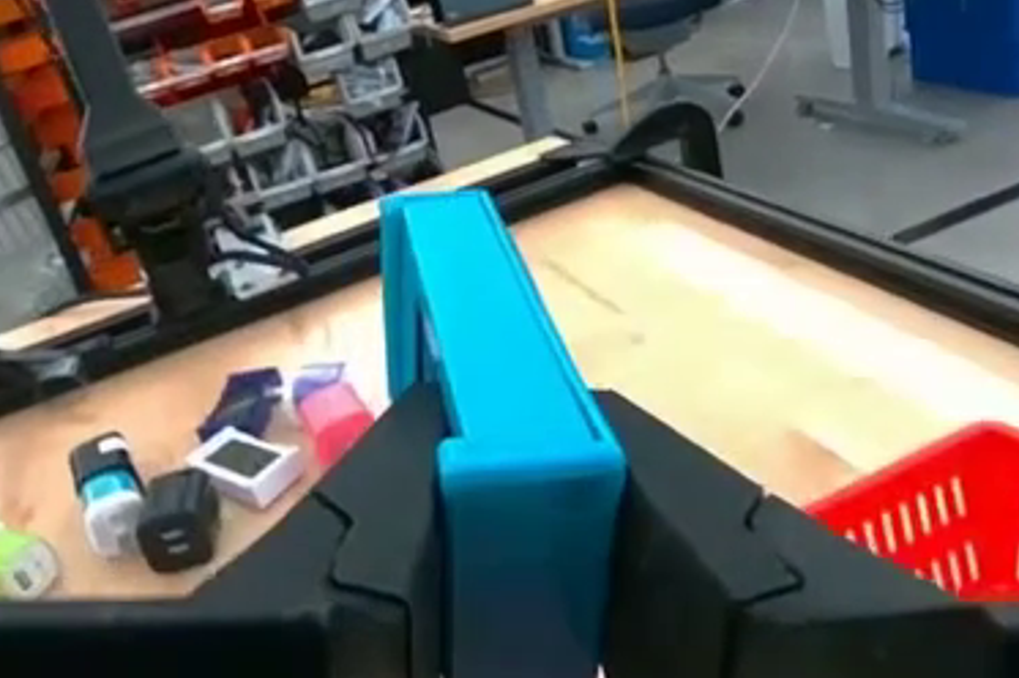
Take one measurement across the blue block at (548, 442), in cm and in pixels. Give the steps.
Physical span ≈ 1.6 cm
Edges: (437, 463), (609, 432)
Apparent span = √((609 - 437)² + (463 - 432)²) = 175 px
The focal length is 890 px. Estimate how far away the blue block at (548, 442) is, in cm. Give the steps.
Distance from the camera = focal length × physical span / apparent span = 890 × 1.6 / 175 = 8.1 cm
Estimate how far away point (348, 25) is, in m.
2.219
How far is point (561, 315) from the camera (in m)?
0.558
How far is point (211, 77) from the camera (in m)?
2.221
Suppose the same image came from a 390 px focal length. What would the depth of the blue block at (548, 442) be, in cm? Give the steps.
Distance from the camera = focal length × physical span / apparent span = 390 × 1.6 / 175 = 3.6 cm
